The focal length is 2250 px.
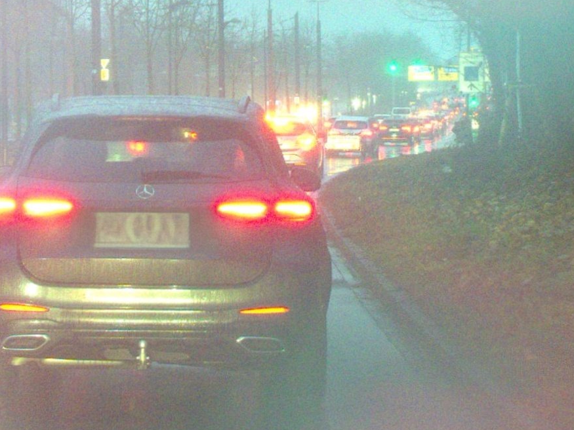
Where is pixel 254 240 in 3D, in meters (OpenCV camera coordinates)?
(-0.15, 0.12, 10.59)

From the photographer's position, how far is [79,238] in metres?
10.5

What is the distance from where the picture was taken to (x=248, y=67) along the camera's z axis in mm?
10469

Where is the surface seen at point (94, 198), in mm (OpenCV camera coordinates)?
(-901, -77, 10485)

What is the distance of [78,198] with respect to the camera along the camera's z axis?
1050cm

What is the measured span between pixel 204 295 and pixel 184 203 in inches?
17.2

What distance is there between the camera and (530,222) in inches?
902

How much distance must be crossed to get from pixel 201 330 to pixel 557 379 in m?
2.21

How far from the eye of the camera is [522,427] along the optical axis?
10.4m

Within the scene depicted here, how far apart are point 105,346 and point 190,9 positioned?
1.61m

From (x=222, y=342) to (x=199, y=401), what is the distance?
11.5 inches

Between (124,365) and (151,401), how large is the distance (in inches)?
8.2

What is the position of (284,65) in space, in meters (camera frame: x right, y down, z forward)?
(-0.01, -0.69, 10.51)

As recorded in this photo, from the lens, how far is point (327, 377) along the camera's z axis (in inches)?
414

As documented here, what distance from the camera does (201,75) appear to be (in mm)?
10481

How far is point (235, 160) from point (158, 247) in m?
0.54

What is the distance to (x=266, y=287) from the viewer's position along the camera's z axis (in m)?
10.5

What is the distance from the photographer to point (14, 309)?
10434 mm
